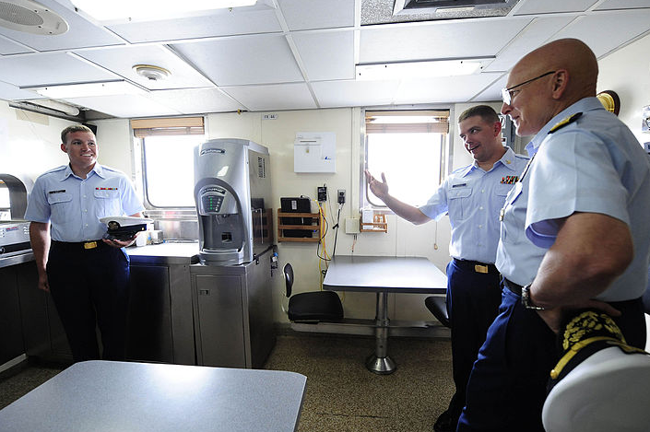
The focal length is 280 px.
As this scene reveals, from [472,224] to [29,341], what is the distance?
152 inches

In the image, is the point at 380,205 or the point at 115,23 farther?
the point at 380,205

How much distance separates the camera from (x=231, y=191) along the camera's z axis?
215cm

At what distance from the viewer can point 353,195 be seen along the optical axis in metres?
2.98

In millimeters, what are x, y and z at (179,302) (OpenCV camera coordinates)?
(-1228, 733, 2316)

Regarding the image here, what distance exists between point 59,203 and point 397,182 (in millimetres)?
2926

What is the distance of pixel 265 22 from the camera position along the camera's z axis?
1444 mm

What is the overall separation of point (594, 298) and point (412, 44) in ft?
5.13

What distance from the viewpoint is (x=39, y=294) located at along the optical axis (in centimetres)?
245

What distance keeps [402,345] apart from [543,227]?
2.34 metres

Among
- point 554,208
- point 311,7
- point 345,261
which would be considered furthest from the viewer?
point 345,261

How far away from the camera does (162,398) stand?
2.66ft

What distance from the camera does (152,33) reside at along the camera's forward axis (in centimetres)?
154

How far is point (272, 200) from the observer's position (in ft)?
9.91

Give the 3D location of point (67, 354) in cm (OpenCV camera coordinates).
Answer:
(-234, 126, 250)

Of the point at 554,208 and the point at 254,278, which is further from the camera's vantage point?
the point at 254,278

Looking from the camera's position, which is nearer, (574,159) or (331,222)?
(574,159)

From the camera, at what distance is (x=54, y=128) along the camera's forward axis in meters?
2.98

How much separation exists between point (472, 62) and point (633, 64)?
0.90 metres

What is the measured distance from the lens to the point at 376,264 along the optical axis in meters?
2.68

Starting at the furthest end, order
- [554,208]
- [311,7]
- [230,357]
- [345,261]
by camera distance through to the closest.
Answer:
[345,261], [230,357], [311,7], [554,208]

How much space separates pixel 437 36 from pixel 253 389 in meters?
1.94

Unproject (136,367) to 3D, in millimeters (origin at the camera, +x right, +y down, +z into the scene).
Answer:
(-657, 533, 958)
